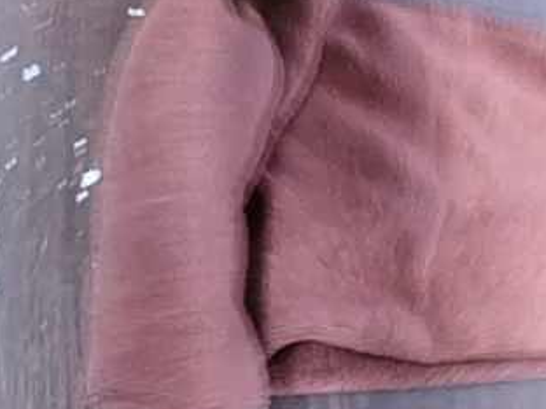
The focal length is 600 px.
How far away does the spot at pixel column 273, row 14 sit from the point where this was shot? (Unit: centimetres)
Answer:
20.1
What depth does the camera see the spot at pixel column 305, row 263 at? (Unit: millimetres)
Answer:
183
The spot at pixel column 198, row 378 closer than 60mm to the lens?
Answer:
Nope
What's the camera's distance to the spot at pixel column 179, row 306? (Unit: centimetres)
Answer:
12.4
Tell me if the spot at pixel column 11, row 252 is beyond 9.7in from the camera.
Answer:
Nope
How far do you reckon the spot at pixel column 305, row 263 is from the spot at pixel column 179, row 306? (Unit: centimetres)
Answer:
6.6
